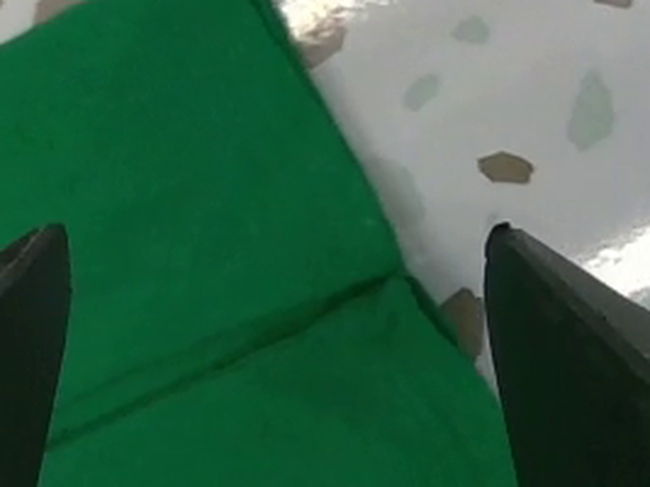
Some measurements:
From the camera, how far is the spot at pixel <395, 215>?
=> Approx. 25.5 cm.
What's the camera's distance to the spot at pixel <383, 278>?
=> Approx. 25.2 cm.
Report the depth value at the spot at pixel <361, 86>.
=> Approx. 25.1 cm.
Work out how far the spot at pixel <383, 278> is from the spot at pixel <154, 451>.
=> Approx. 7.9 cm.
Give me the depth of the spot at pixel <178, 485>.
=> Approx. 26.7 cm.
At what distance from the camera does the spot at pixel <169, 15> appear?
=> Approx. 25.2 cm.
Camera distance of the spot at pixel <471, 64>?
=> Approx. 24.7 cm.
